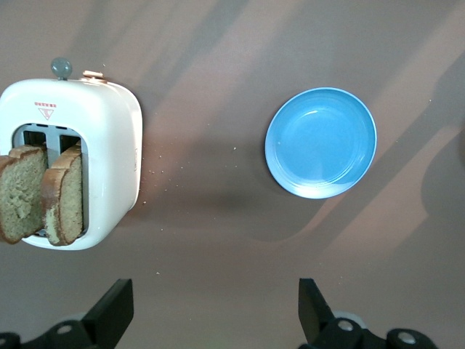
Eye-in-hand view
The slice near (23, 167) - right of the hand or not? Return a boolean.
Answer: false
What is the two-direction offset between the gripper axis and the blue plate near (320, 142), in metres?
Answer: right by 0.166 m, up by 0.096 m
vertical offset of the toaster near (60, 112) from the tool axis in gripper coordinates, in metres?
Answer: up by 0.124 m
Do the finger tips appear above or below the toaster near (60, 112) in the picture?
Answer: below
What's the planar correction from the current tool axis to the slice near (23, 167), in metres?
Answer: left by 0.230 m, up by 0.060 m
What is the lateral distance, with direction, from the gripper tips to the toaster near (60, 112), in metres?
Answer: left by 0.194 m
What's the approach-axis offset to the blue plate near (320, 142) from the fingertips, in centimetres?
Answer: 36.0 cm
